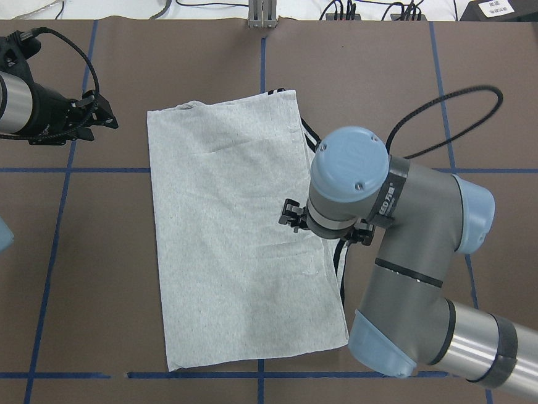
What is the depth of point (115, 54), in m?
0.99
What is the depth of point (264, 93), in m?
0.94
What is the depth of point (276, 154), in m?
0.90
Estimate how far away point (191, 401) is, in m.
0.74
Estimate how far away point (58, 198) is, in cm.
86.7
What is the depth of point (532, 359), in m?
0.45
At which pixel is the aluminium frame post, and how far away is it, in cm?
(261, 13), 99.3 cm
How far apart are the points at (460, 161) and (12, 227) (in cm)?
92.1
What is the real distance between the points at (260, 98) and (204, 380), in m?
0.58
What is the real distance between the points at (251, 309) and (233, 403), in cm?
16.1
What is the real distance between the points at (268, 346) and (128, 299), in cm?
27.4
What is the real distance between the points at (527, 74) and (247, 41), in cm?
65.2
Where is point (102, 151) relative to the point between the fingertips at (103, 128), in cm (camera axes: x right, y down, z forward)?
-6.6, 1.2, 16.4
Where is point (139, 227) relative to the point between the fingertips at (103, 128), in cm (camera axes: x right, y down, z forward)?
2.7, 17.0, 11.1
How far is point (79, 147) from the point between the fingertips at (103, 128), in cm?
20.5
